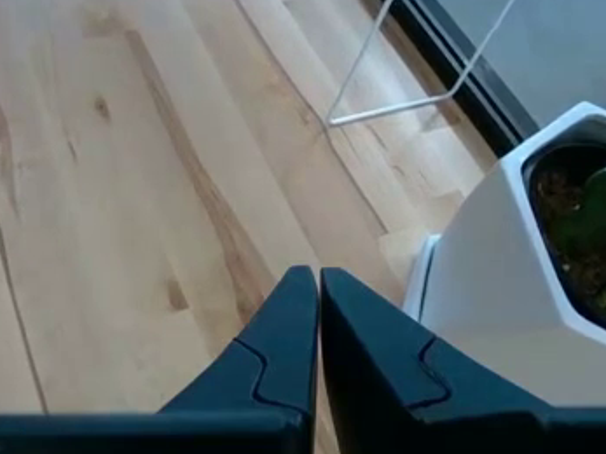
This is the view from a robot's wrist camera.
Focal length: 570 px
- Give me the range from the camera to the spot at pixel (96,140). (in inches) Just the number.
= 14.3
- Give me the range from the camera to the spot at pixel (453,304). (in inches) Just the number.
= 11.8
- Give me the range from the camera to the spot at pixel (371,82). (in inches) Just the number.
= 18.0
